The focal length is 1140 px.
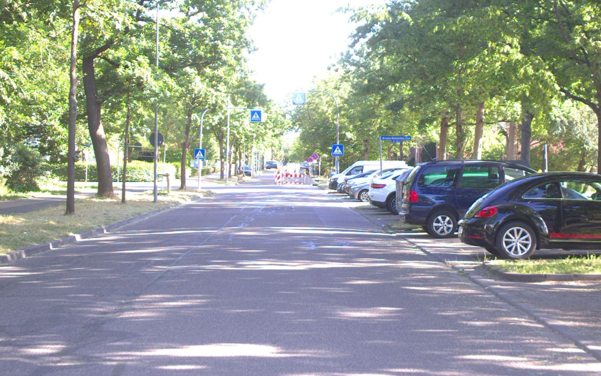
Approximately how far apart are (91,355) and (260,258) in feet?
32.0

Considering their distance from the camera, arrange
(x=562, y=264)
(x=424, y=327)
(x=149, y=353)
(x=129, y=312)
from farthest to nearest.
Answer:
(x=562, y=264) > (x=129, y=312) > (x=424, y=327) > (x=149, y=353)

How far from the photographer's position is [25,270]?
1782 cm

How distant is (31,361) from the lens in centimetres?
913

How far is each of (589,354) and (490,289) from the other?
5236mm

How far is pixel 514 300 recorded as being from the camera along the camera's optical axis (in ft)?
43.8

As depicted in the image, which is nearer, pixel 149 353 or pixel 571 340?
pixel 149 353

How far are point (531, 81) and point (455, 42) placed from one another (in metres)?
3.01

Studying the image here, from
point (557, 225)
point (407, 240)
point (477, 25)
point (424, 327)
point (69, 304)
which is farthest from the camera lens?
point (477, 25)

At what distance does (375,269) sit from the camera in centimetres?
1736

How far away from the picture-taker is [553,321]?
11.4 m

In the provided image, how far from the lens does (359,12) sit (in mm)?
29681

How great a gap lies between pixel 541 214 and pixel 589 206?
31.2 inches

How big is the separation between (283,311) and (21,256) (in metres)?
9.32

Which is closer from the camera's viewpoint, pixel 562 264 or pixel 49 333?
pixel 49 333

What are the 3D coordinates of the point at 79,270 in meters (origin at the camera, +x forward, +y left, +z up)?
(17.58, 3.40, -1.27)

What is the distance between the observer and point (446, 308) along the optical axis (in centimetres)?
1261

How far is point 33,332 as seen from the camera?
10.9 m

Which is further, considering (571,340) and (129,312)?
(129,312)

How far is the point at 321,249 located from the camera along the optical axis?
2136 centimetres

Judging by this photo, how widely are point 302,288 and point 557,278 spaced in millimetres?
3476

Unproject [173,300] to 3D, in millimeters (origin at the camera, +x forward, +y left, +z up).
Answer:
(13122, 1462, -1289)

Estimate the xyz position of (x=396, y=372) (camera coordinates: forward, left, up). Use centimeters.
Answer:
(858, -72, -138)
